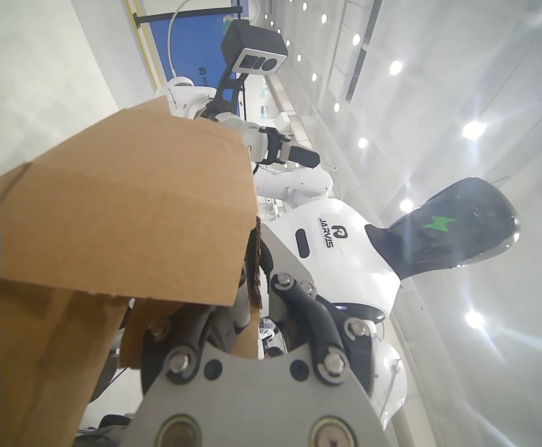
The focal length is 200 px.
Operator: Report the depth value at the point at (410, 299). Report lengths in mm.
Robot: 3912 mm
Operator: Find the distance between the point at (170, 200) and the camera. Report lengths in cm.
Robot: 6.9 cm
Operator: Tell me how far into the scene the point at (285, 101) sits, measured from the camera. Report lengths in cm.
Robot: 657.9 cm
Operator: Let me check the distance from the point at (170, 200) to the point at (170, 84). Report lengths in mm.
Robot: 348 mm
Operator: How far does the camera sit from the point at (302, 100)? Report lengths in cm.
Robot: 627.6 cm
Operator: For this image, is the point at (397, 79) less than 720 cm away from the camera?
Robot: Yep
